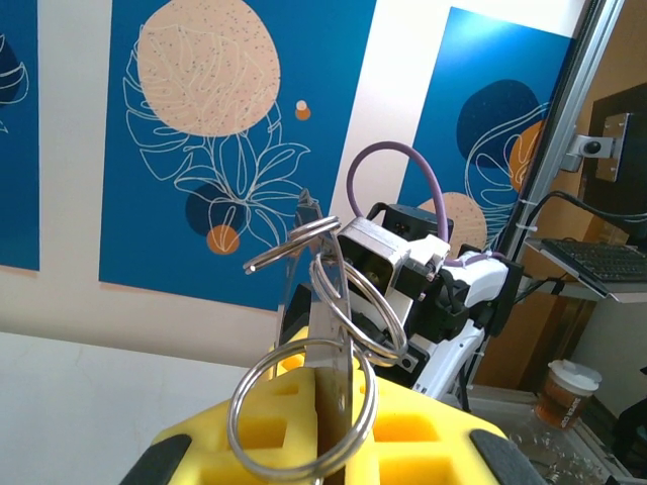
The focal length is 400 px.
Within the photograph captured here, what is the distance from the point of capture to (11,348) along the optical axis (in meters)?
0.737

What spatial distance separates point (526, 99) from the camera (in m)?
0.712

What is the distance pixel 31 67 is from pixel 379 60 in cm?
58.2

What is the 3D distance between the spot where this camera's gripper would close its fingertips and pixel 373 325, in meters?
0.179

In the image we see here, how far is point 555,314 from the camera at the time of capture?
1108mm

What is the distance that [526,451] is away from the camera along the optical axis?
76.1 cm

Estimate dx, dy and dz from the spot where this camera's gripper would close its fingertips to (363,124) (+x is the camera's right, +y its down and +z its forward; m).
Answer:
(0.069, -0.245, 0.618)

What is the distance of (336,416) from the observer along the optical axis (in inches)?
2.95

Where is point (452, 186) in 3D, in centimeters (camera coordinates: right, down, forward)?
(24.5, -10.6, 75.7)

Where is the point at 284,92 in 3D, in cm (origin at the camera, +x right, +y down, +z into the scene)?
(-6.8, -25.9, 68.7)

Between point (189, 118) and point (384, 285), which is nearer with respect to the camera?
point (384, 285)

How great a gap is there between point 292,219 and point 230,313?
0.237m

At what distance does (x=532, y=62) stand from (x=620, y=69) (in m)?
0.294

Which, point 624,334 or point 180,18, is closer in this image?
point 180,18

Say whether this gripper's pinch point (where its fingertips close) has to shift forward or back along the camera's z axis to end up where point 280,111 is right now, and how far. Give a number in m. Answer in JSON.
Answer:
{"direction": "forward", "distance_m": 0.604}

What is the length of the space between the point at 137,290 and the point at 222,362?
0.761 feet

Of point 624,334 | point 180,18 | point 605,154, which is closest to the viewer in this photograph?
point 180,18

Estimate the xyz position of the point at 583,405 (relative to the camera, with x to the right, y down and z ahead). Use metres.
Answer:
(0.549, 0.347, 0.832)

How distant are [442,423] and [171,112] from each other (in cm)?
73.1

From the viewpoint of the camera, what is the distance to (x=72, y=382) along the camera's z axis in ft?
2.263

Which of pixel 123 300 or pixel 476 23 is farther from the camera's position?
pixel 123 300

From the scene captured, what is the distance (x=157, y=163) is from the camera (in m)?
0.716

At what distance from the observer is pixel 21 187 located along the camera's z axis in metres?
0.718

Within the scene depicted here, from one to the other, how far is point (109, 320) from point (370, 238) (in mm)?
757

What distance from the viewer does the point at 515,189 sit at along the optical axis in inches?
30.14

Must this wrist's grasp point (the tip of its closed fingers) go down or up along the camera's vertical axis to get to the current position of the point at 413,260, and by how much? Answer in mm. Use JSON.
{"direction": "up", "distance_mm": 24}

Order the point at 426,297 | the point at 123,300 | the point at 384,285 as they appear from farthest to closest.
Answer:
1. the point at 123,300
2. the point at 426,297
3. the point at 384,285
